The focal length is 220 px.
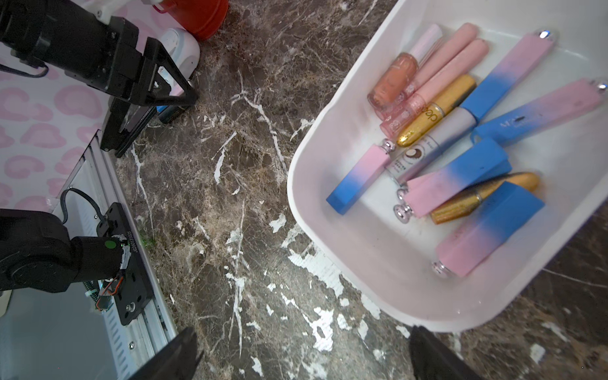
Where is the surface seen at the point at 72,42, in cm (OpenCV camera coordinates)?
(-20.2, -12.0, 19.4)

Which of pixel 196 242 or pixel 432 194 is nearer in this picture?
pixel 432 194

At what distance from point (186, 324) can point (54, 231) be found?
0.205 metres

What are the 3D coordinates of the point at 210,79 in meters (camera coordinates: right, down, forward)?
(-0.156, -0.171, 0.372)

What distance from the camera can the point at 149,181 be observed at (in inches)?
15.45

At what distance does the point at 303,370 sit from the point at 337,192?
170 mm

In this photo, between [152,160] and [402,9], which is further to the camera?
[152,160]

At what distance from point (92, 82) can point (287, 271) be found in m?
0.270

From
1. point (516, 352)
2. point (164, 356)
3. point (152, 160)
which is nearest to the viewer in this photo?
point (164, 356)

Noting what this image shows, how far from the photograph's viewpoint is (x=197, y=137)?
0.359 metres

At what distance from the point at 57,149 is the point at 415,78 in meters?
0.711

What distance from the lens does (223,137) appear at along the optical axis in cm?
33.2

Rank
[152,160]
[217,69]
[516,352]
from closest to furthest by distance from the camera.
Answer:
[516,352] < [217,69] < [152,160]

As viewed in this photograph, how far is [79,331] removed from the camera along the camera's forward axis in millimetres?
387

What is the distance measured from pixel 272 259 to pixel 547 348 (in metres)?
0.233

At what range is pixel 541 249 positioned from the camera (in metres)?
0.117

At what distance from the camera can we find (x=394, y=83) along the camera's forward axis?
199 mm

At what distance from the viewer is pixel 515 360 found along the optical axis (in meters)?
0.159

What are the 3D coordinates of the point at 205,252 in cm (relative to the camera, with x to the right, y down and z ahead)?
(-13.6, 8.1, 30.4)

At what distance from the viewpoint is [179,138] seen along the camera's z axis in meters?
0.378

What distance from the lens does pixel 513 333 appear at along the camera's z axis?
16.3 cm

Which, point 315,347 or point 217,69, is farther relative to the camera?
point 217,69

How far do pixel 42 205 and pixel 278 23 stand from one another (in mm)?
689
